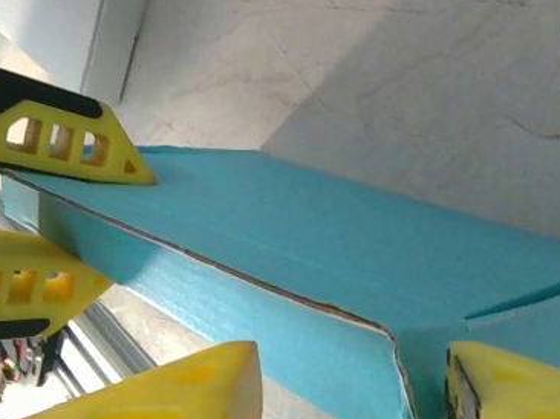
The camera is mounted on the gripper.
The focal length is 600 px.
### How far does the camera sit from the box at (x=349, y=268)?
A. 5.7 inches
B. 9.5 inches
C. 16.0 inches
A

